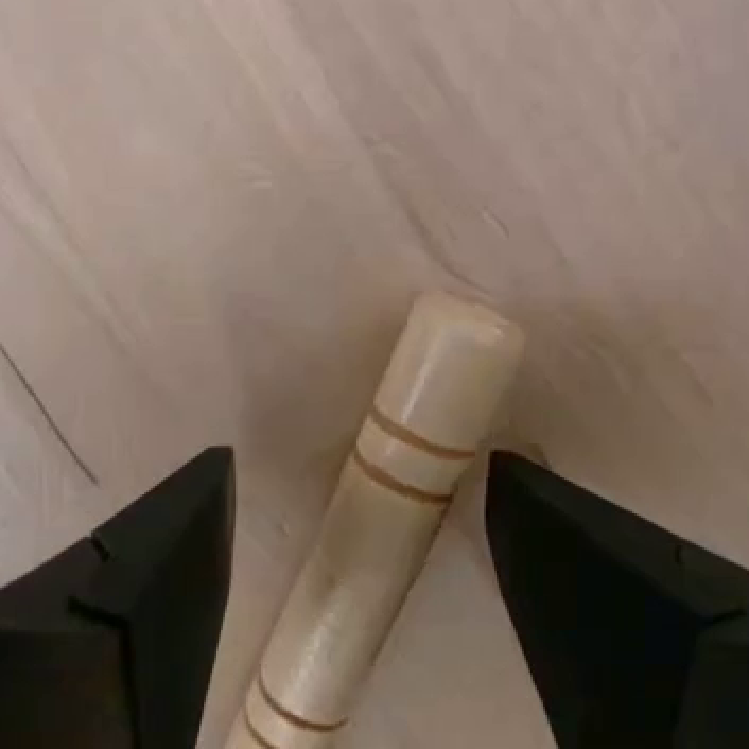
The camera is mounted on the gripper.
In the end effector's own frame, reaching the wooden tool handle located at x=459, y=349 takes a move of 1.1 centimeters to the right, 2.4 centimeters up and 0.5 centimeters back.
